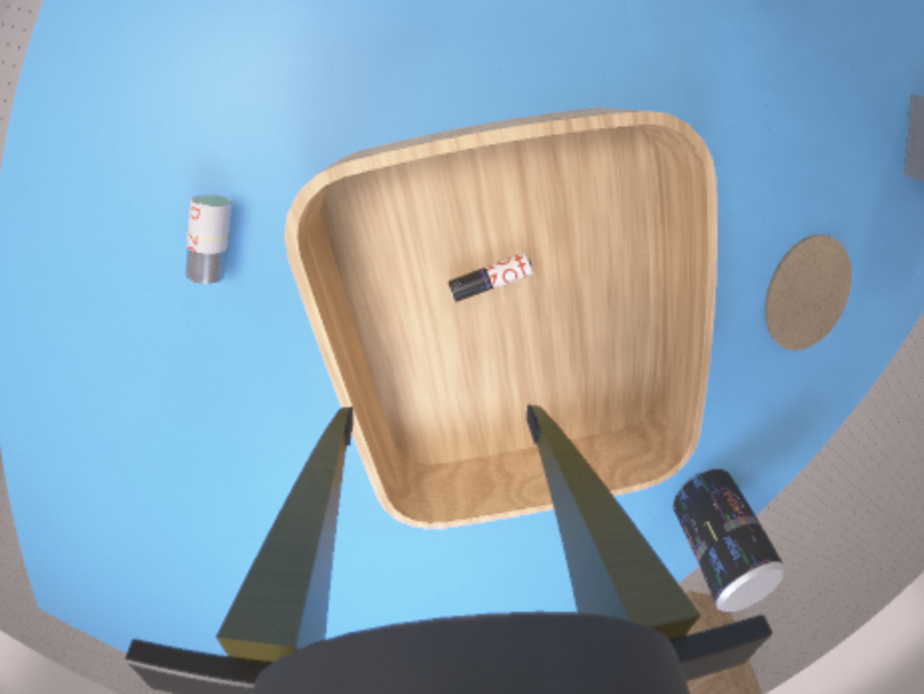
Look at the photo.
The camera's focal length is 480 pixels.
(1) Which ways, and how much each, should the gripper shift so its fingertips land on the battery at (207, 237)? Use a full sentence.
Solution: The three-part move needed to put the fingertips on the battery at (207, 237) is 0.129 m to the left, 0.028 m up and 0.135 m forward.
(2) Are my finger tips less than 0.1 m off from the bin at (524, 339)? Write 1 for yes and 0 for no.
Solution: 0
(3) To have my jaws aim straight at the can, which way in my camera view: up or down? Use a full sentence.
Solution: In the camera picture, the vertical way to aim at the can is down.
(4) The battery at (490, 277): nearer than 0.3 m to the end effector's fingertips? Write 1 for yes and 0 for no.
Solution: 1
